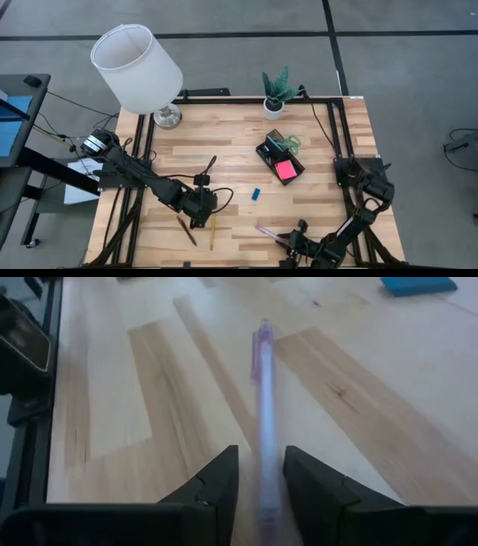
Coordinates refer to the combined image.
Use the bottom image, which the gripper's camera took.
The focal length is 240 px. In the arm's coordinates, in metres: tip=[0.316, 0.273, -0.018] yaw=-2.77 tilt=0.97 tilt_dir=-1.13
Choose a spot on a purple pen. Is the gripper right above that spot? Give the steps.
Purple pen: at (262, 389)
Where the gripper would land: (263, 458)
Error right in the image ≈ 0.001 m
Error up in the image ≈ 0.041 m
Image right, in the arm's axes = (cos(yaw), sin(yaw)) = (cos(-2.77), sin(-2.77)) = (-0.932, -0.363)
Image up, in the arm's axes = (-sin(yaw), cos(yaw)) = (0.363, -0.932)
Move = error right × image right + error up × image up = 0.001 × (-0.932, -0.363) + 0.041 × (0.363, -0.932) = (0.014, -0.039) m
New position = tip + move = (0.316, 0.273) + (0.014, -0.039) = (0.330, 0.234) m
Length of the move = √(0.014² + (-0.039)²) = 0.041 m
Lined up (within 0.02 m)? 0.041 ≥ 0.02, so no
